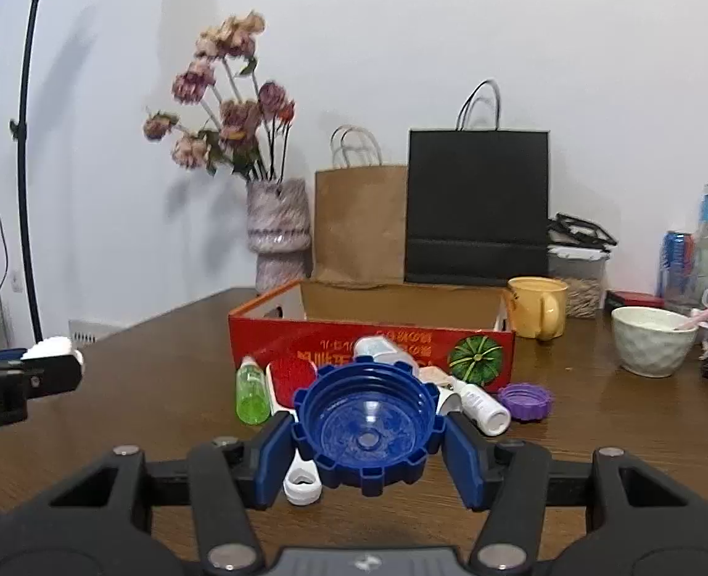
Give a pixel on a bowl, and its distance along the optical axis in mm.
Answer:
[654, 341], 460 mm

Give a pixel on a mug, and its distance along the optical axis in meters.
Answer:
(539, 307), 0.634 meters

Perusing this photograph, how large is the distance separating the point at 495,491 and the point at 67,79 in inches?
66.01

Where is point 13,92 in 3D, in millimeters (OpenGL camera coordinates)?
(-1363, 798, -1336)

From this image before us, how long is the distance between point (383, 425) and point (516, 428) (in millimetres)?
302

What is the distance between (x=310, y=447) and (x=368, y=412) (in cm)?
2.8

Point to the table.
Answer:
(646, 455)

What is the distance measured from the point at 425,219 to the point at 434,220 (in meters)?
0.02

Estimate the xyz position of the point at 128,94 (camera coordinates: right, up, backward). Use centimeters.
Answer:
(-64.9, 56.3, -112.7)

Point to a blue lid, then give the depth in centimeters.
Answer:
(369,427), 14.2 centimeters

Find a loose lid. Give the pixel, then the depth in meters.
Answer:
[524, 399], 0.409 meters

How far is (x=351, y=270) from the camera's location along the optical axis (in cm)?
91.3

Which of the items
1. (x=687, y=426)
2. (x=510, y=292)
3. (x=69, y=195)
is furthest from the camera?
(x=69, y=195)

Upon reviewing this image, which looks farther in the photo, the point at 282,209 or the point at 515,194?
the point at 282,209

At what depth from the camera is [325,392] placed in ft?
0.48

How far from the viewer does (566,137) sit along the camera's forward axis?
0.79 m

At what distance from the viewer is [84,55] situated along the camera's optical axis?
1.17 m

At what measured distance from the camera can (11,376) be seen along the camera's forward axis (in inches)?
5.40

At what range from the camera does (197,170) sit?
42.91 inches

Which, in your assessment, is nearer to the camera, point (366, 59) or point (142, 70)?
point (366, 59)

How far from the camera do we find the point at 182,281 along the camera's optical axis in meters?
1.17

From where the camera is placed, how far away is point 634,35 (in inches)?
27.08

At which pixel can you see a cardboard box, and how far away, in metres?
(327, 344), 0.509 metres
